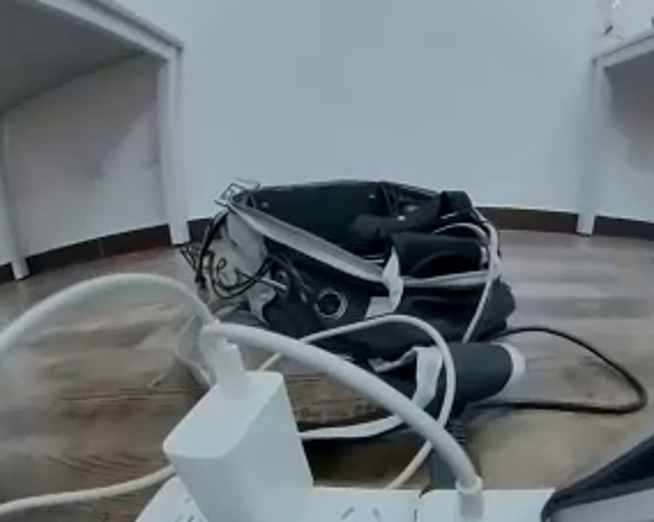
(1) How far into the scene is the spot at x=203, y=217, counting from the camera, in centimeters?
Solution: ~150.1 cm
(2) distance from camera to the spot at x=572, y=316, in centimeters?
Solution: ~39.8 cm
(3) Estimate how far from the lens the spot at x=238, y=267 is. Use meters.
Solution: ~0.517 m
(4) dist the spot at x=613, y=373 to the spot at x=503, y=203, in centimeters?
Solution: ~120.1 cm
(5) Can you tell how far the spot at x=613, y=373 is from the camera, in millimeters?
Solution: ~245 mm
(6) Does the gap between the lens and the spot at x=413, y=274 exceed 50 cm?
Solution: nope
